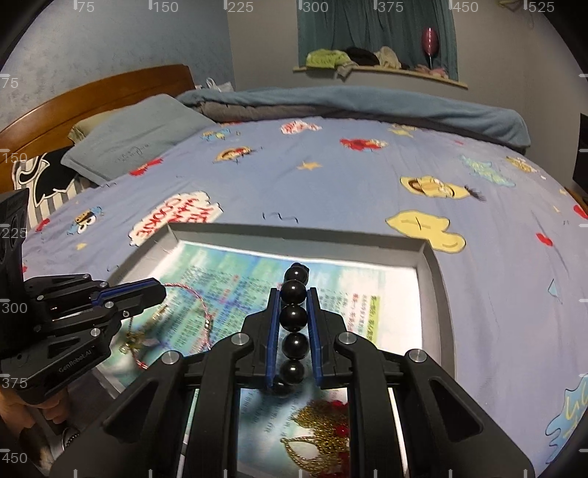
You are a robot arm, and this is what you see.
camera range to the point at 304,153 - 50.6 cm
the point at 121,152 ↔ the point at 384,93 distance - 107.0 cm
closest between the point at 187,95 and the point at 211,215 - the point at 211,215
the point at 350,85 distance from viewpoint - 164.3 cm
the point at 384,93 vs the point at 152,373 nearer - the point at 152,373
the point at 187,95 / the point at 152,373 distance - 145.6 cm
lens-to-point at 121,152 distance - 59.4 cm
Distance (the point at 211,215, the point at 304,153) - 29.2 cm
